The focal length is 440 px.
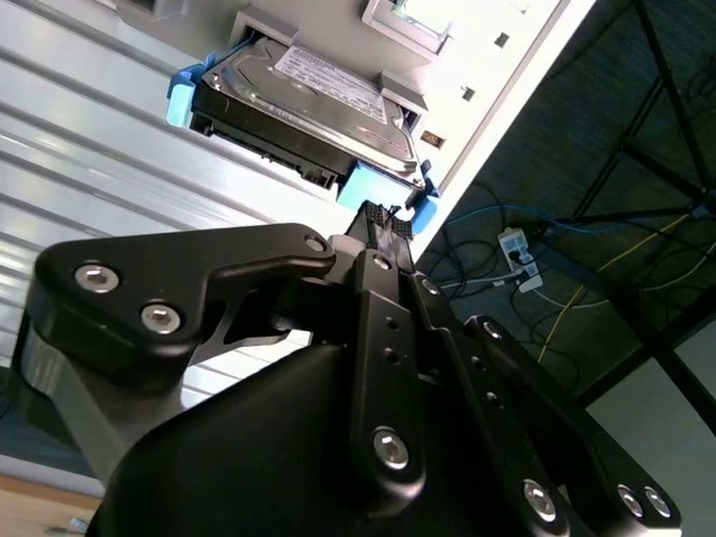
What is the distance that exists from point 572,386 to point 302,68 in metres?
1.760

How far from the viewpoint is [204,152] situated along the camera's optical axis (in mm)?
338

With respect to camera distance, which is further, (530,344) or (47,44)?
(530,344)

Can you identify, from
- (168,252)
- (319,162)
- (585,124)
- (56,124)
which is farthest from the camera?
(585,124)

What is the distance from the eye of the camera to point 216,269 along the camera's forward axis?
0.088 meters

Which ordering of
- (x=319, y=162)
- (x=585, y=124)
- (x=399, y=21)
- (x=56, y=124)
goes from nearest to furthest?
(x=319, y=162), (x=399, y=21), (x=56, y=124), (x=585, y=124)

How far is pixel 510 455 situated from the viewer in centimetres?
7.2

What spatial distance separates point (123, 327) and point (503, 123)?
1.046ft

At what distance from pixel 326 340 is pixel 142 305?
5.1 cm

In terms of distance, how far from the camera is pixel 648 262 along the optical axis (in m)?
1.335

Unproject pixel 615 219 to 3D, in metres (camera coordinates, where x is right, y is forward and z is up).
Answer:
(0.617, 1.043, 0.111)

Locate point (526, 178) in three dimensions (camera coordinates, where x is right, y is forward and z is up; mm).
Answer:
(462, 1199, 240)

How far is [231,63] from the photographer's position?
18.5cm

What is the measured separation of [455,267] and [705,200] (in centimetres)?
64.8

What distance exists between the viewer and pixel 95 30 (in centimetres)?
29.1

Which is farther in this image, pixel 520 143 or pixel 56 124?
pixel 520 143

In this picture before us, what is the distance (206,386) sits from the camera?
489 mm

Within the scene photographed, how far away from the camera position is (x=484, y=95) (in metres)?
0.315

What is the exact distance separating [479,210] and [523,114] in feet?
0.919

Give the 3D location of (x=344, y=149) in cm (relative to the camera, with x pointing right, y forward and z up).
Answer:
(-0.5, 18.0, 4.8)

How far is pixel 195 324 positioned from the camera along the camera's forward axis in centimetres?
7.3

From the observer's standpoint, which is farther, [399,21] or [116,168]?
[116,168]

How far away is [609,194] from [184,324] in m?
1.366
